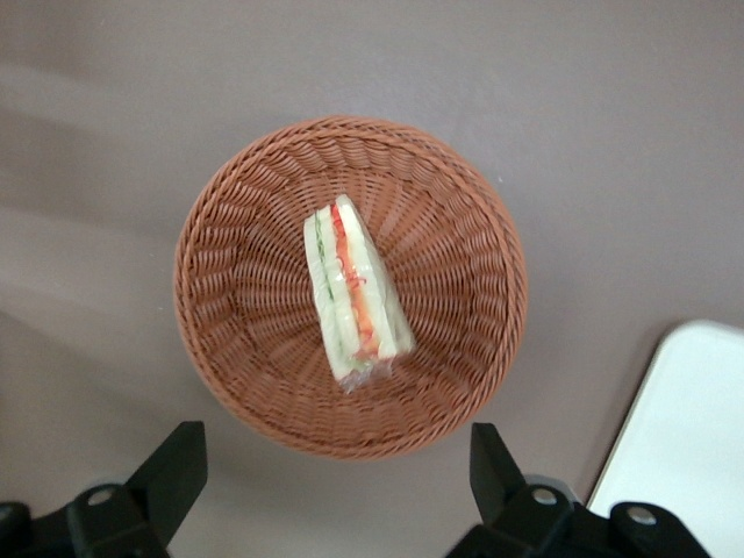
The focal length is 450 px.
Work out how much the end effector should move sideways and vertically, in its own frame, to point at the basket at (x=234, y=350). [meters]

left by 0.116, down by 0.049

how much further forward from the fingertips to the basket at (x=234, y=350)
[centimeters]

24.6

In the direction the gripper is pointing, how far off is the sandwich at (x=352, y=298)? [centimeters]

15.9

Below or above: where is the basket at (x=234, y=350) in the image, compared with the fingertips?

above

